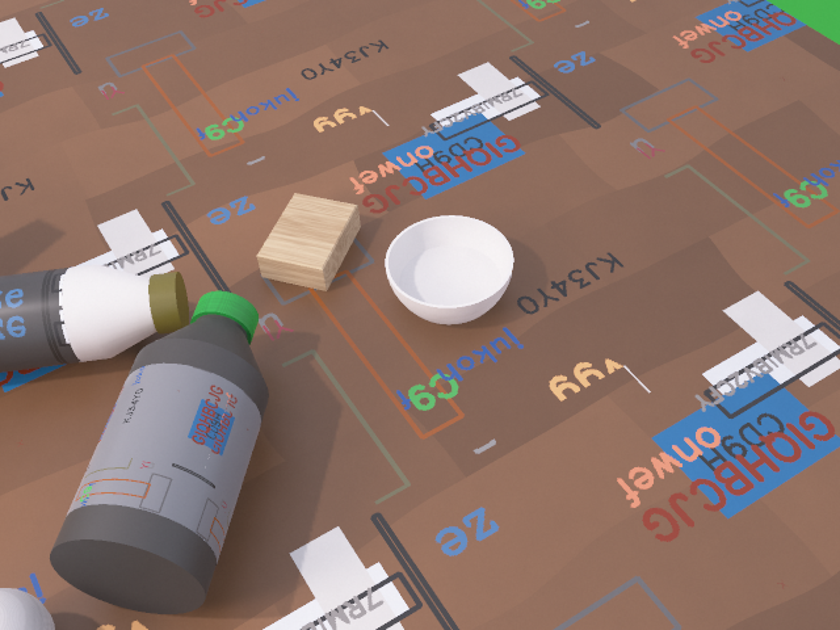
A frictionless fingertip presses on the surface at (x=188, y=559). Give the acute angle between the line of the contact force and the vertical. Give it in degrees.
about 61°
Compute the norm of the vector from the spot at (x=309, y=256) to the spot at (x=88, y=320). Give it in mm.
about 116 mm
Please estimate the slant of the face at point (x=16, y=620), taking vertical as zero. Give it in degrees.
about 52°
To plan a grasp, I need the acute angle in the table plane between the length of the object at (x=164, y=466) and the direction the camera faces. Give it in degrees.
about 13°
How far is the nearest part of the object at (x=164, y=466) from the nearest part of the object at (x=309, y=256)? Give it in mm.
about 49 mm
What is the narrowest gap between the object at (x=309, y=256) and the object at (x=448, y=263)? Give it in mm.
about 30 mm
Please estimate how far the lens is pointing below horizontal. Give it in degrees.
about 49°
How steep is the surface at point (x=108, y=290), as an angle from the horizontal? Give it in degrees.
about 27°
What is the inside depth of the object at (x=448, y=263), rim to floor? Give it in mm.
about 16 mm
